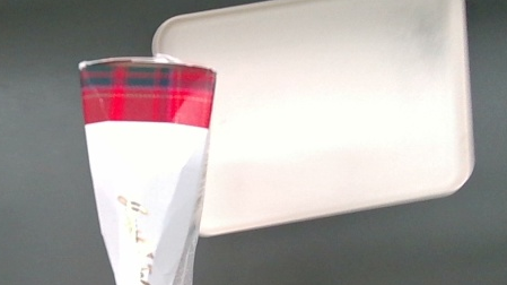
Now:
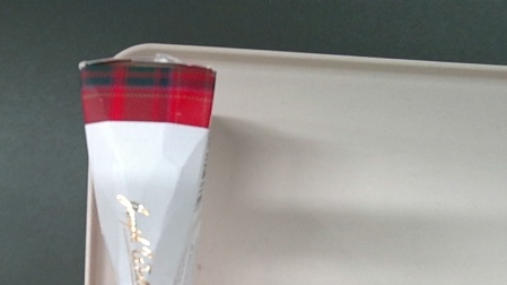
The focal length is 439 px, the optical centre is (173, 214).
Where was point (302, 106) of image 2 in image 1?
[250, 33]
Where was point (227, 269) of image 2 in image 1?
[231, 123]
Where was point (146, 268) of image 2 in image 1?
moved
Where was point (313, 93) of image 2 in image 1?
[254, 25]
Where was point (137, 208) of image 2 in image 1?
moved
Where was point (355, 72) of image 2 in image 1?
[272, 11]
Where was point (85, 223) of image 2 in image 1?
hidden
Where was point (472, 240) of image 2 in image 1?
[347, 82]
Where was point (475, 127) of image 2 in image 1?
[336, 25]
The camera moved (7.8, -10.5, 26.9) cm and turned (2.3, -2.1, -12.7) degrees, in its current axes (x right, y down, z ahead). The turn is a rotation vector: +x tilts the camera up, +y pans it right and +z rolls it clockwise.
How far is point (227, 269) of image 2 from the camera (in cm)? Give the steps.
Match in image 1: (231, 123)
Lens distortion: small
Without the rotation = (231, 123) rotated by (-2.3, 2.1, 12.7) degrees = (264, 157)
Disparity in y = 157 - 269 = -112 px
Pixels from centre = 157 - 214 = -57 px
Depth = (focal length * move down - pixels from centre * move ahead) / disparity = (439 * (-10.5) - (-57) * 26.9) / (-112) = (-4609.5 - (-1533.3)) / (-112) = -3076.2 / (-112) = 27.5 cm
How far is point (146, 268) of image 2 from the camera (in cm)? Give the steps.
Match in image 1: it moved, so can't triangulate
Estimated depth ≈ 13.8 cm
